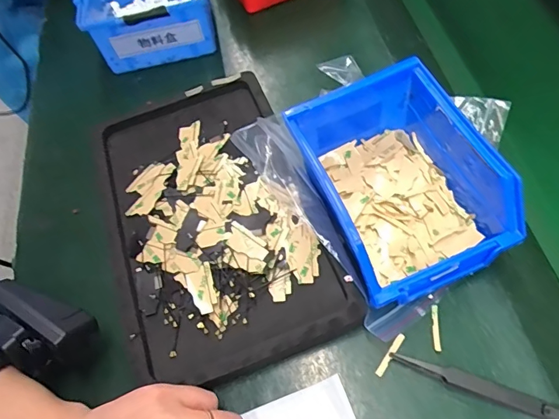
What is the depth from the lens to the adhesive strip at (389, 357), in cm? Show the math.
Edge pixels: (402, 333), (377, 375)
True size across the line of sight ≈ 3.2 cm
Size in the image = √((402 − 377)² + (375 − 333)²) = 49 px
Focal length ≈ 440 px
Depth = focal length × true size ÷ size in the image = 440 × 3.2 ÷ 49 = 28.7 cm
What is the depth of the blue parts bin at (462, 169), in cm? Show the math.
Edge pixels: (368, 76), (462, 278)
True size across the line of sight ≈ 15.6 cm
Size in the image = √((462 − 368)² + (278 − 76)²) = 223 px
Depth = focal length × true size ÷ size in the image = 440 × 15.6 ÷ 223 = 30.8 cm
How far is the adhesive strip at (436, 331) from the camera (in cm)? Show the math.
Edge pixels: (433, 304), (438, 352)
True size across the line of sight ≈ 3.2 cm
Size in the image = √((438 − 433)² + (352 − 304)²) = 48 px
Depth = focal length × true size ÷ size in the image = 440 × 3.2 ÷ 48 = 29.3 cm
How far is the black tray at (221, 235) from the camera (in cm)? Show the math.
Edge pixels: (161, 106), (264, 365)
True size across the line of sight ≈ 21.9 cm
Size in the image = √((264 − 161)² + (365 − 106)²) = 279 px
Depth = focal length × true size ÷ size in the image = 440 × 21.9 ÷ 279 = 34.5 cm
